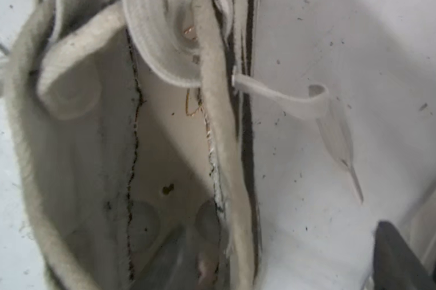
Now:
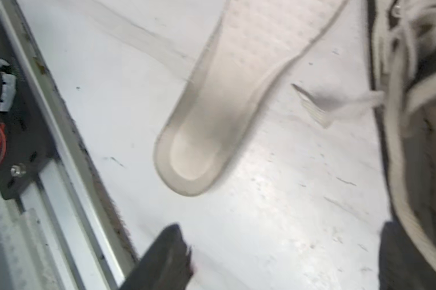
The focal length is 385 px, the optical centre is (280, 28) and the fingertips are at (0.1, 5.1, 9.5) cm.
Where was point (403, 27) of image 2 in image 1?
out of view
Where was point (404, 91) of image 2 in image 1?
[33, 57]
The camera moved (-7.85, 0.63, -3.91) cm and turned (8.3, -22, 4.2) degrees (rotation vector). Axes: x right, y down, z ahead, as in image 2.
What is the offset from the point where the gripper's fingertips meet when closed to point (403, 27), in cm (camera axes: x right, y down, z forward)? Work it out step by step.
Same point in image 1: out of view, so can't triangulate
Estimated depth: about 18.6 cm
Right of the camera = (x - centre x) * depth / focal length = (403 - 280) * 18.6 / 385 = 5.9 cm
Down from the camera = (y - centre y) * depth / focal length = (27 - 28) * 18.6 / 385 = 0.0 cm
Offset = (right, down, depth) - fingertips = (5.9, 0.0, 18.6) - (0.1, 5.1, 9.5) = (5.8, -5.1, 9.1) cm
Is that point where the fingertips would close? no
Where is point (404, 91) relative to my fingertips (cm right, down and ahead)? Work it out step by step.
Same point in image 1: (33, 57)
Lens distortion: small
With the camera's turn undone = (33, 57) rotated by (-8.3, 22, -4.2) degrees = (209, 117)
Parallax in x = 209 - 404 = -195 px
Pixels from centre = 209 - 280 = -71 px
Depth = (focal length * move right - pixels from centre * move ahead) / parallax = (385 * (-7.85) - (-71) * (-3.91)) / (-195) = (-3022.25 - 277.61) / (-195) = -3299.86 / (-195) = 16.9 cm
Right of the camera: about 5.4 cm
Down from the camera: about 2.6 cm
Offset = (right, down, depth) - fingertips = (5.4, 2.6, 16.9) - (0.1, 5.1, 9.5) = (5.3, -2.5, 7.4) cm
Is that point where the fingertips would close? no
